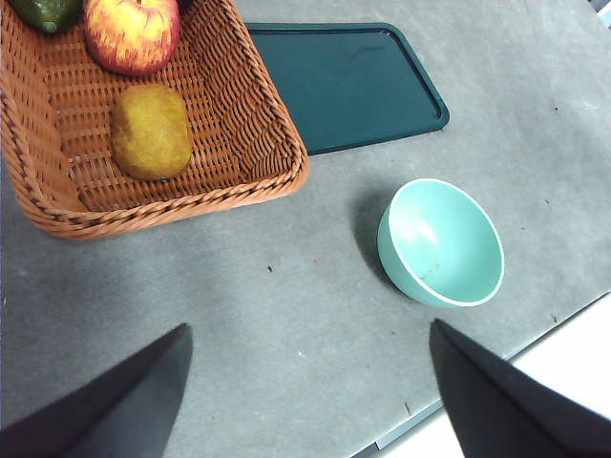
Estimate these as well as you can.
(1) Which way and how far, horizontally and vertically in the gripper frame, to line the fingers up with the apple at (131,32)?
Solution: Left: 13.4 cm; up: 9.4 cm.
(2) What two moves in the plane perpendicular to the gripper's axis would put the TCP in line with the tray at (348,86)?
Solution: Right: 4.0 cm; up: 5.1 cm.
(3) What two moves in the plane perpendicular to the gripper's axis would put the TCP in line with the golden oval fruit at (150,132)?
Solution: Left: 11.4 cm; up: 2.9 cm.
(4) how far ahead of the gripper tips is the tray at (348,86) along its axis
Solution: 41.1 cm.
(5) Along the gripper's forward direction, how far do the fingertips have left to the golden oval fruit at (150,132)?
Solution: 20.2 cm.
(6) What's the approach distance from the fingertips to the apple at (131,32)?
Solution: 24.5 cm.
